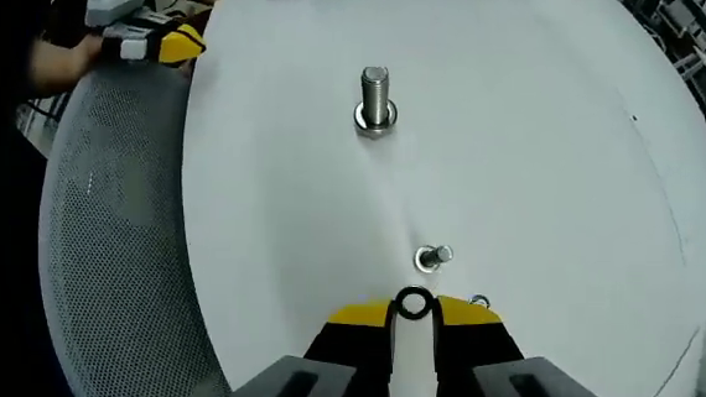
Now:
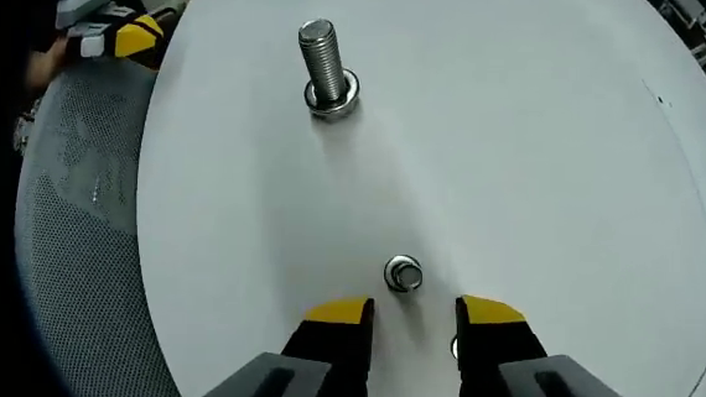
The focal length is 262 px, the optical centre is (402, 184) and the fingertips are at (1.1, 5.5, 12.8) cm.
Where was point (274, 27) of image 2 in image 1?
[303, 44]
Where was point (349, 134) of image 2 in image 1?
[387, 150]
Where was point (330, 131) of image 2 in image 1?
[371, 147]
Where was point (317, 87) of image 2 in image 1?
[366, 113]
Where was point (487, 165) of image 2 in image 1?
[487, 177]
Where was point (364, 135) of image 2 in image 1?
[399, 152]
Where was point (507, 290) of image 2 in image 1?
[498, 290]
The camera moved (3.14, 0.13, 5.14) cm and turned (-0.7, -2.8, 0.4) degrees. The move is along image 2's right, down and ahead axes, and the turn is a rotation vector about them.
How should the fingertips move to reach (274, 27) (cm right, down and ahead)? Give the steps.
In image 1: (303, 44)
Lens distortion: too large to triangulate
Depth ≈ 19.8 cm
Right of the camera ≈ -12.4 cm
Down from the camera ≈ -15.3 cm
Offset = (right, down, depth) − fingertips = (-12.4, -15.3, 19.8) − (1.1, 5.5, 12.8) = (-13.5, -20.8, 7.0) cm
Between the fingers? no
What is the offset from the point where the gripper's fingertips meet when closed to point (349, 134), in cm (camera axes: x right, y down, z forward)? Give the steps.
In image 1: (387, 150)
Lens distortion: small
With the camera's turn undone = (387, 150) rotated by (0.7, 2.8, -0.4) degrees = (400, 147)
Parallax in x = 400 − 349 = 51 px
Pixels from centre = 400 − 402 = -2 px
Depth = (focal length × move right − pixels from centre × move ahead) ÷ parallax = (262 × 3.14 − (-2) × 5.14) ÷ 51 = (822.68 − (-10.28)) ÷ 51 = 832.96 ÷ 51 = 16.3 cm
Right of the camera = (x − centre x) × depth ÷ focal length = (349 − 402) × 16.3 ÷ 262 = -3.3 cm
Down from the camera = (y − centre y) × depth ÷ focal length = (134 − 184) × 16.3 ÷ 262 = -3.1 cm
Offset = (right, down, depth) − fingertips = (-3.3, -3.1, 16.3) − (1.1, 5.5, 12.8) = (-4.4, -8.6, 3.5) cm
Between the fingers? no
